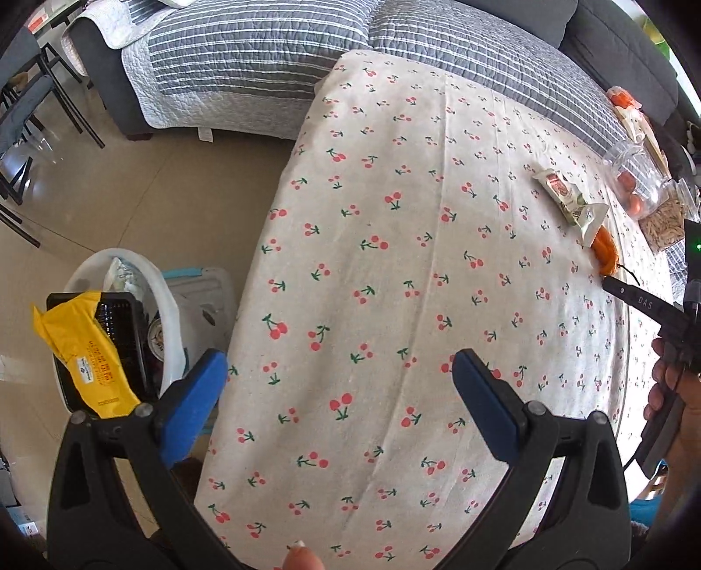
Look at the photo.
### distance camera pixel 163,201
It's about 55.1 centimetres away.

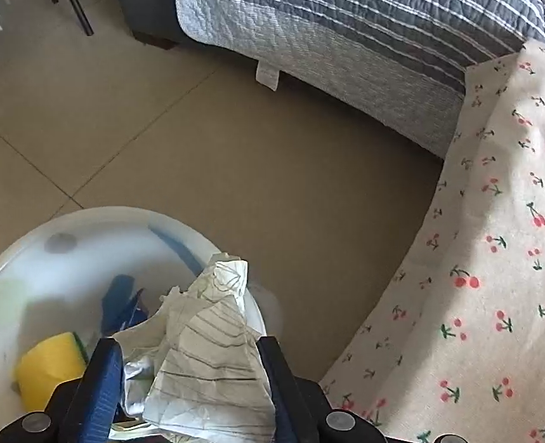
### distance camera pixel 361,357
It's about 29.3 centimetres away.

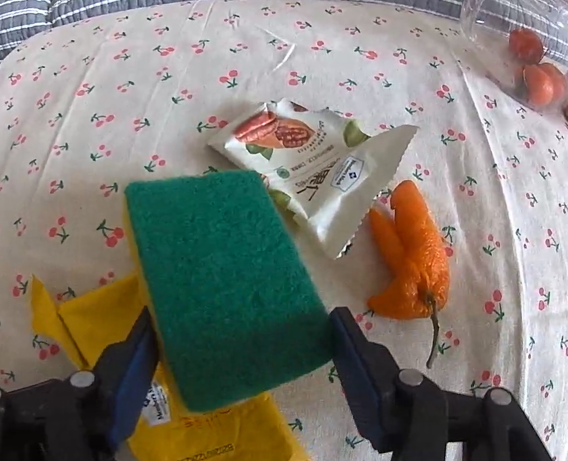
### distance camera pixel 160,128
It's about 18.9 centimetres away.

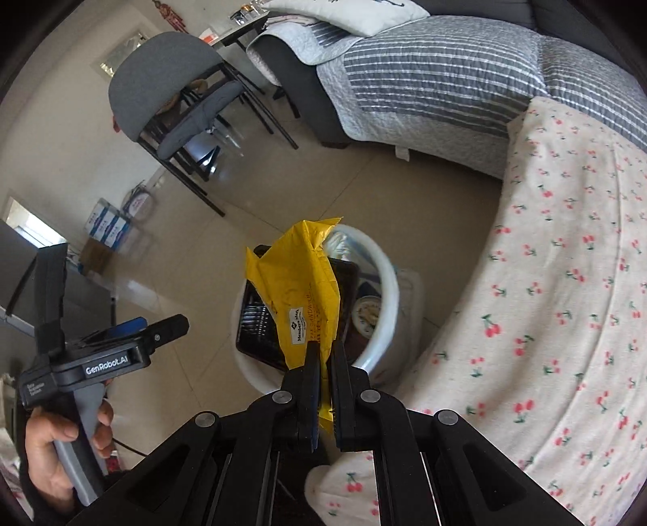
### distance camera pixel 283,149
It's about 104.1 centimetres away.

